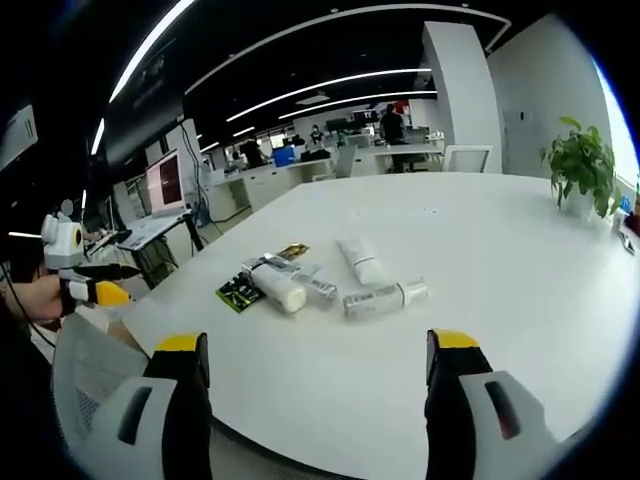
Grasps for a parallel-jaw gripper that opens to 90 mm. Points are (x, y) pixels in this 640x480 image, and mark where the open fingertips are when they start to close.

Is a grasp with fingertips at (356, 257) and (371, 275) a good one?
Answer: No

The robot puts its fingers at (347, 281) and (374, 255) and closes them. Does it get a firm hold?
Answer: Yes

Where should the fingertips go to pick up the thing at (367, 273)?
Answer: [[344, 274], [389, 267]]

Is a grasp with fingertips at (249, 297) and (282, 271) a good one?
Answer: Yes

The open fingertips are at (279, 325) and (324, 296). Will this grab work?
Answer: No

